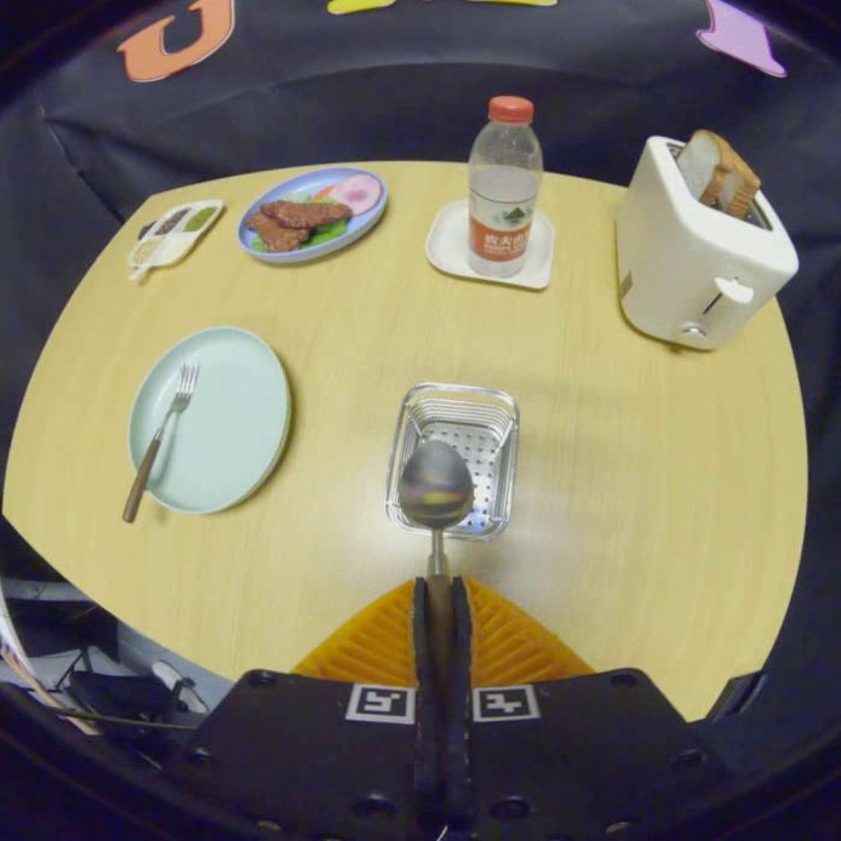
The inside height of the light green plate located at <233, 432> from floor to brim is 0.9 inches.
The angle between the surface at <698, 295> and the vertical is 2°.
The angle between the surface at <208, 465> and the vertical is 86°.
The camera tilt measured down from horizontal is 74°.
